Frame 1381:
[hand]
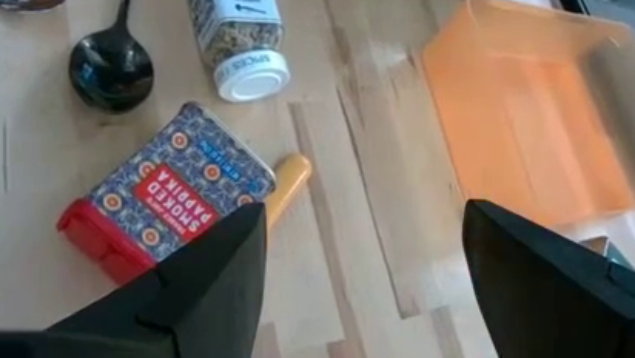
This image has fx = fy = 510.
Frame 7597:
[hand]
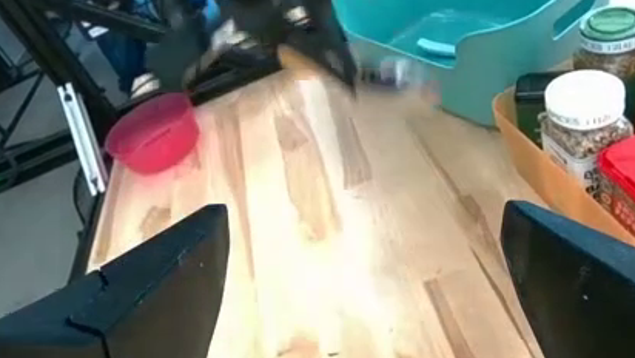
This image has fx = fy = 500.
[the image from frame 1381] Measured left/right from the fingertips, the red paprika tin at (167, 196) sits 3.4in left.
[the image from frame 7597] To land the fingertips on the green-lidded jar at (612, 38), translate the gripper 7.2in right, 0.2in up and 9.9in forward.
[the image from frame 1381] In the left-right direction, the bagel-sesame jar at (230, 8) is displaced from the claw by 2.7in left.
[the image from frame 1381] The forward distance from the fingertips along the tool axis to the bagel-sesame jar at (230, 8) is 8.3in.
